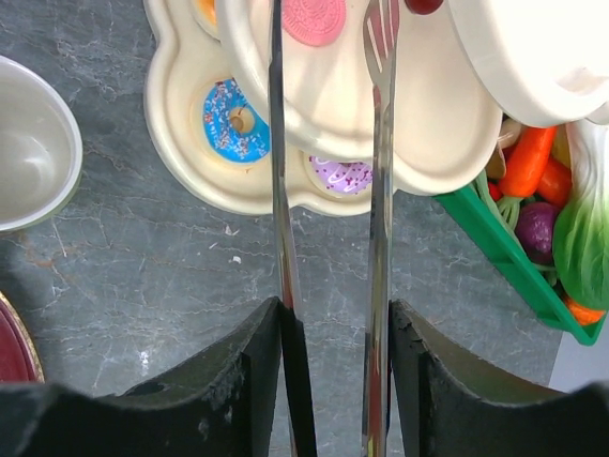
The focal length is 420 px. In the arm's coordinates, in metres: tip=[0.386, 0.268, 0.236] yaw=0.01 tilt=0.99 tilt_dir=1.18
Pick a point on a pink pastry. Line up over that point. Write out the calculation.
Pink pastry: at (314, 16)
Going straight down, the gripper lands at: (193, 279)
Offset right in the picture: about 0.034 m
Offset up in the picture: about 0.152 m
Picture right, in the arm's axes = (cos(yaw), sin(yaw)) = (cos(0.01), sin(0.01)) = (1.000, 0.010)
Picture up, in the arm's axes = (-sin(yaw), cos(yaw)) = (-0.010, 1.000)
Move = offset right * picture right + offset up * picture up = 0.034 * (1.000, 0.010) + 0.152 * (-0.010, 1.000) = (0.032, 0.152) m
Goal = tip + move = (0.386, 0.268) + (0.032, 0.152) = (0.418, 0.420) m
Length of the move = sqrt(0.032^2 + 0.152^2) = 0.155 m
Lined up already (within 0.02 m)? 0.155 >= 0.02, so no
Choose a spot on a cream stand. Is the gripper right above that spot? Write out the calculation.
Cream stand: at (450, 128)
Going straight down, the gripper lands at: (193, 279)
Offset right in the picture: about 0.145 m
Offset up in the picture: about 0.108 m
Picture right, in the arm's axes = (cos(yaw), sin(yaw)) = (cos(0.01), sin(0.01)) = (1.000, 0.010)
Picture up, in the arm's axes = (-sin(yaw), cos(yaw)) = (-0.010, 1.000)
Move = offset right * picture right + offset up * picture up = 0.145 * (1.000, 0.010) + 0.108 * (-0.010, 1.000) = (0.144, 0.109) m
Goal = tip + move = (0.386, 0.268) + (0.144, 0.109) = (0.530, 0.377) m
Length of the move = sqrt(0.144^2 + 0.109^2) = 0.181 m
Lined up (within 0.02 m)? 0.181 >= 0.02, so no
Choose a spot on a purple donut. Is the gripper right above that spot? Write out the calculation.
Purple donut: at (340, 177)
Going straight down, the gripper lands at: (193, 279)
Offset right in the picture: about 0.116 m
Offset up in the picture: about 0.087 m
Picture right, in the arm's axes = (cos(yaw), sin(yaw)) = (cos(0.01), sin(0.01)) = (1.000, 0.010)
Picture up, in the arm's axes = (-sin(yaw), cos(yaw)) = (-0.010, 1.000)
Move = offset right * picture right + offset up * picture up = 0.116 * (1.000, 0.010) + 0.087 * (-0.010, 1.000) = (0.115, 0.088) m
Goal = tip + move = (0.386, 0.268) + (0.115, 0.088) = (0.501, 0.356) m
Length of the move = sqrt(0.115^2 + 0.088^2) = 0.145 m
Lined up (within 0.02 m)? 0.145 >= 0.02, so no
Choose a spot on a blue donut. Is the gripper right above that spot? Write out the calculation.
Blue donut: at (233, 118)
Going straight down, the gripper lands at: (193, 279)
Offset right in the picture: about 0.022 m
Offset up in the picture: about 0.123 m
Picture right, in the arm's axes = (cos(yaw), sin(yaw)) = (cos(0.01), sin(0.01)) = (1.000, 0.010)
Picture up, in the arm's axes = (-sin(yaw), cos(yaw)) = (-0.010, 1.000)
Move = offset right * picture right + offset up * picture up = 0.022 * (1.000, 0.010) + 0.123 * (-0.010, 1.000) = (0.021, 0.123) m
Goal = tip + move = (0.386, 0.268) + (0.021, 0.123) = (0.407, 0.391) m
Length of the move = sqrt(0.021^2 + 0.123^2) = 0.125 m
Lined up (within 0.02 m)? 0.125 >= 0.02, so no
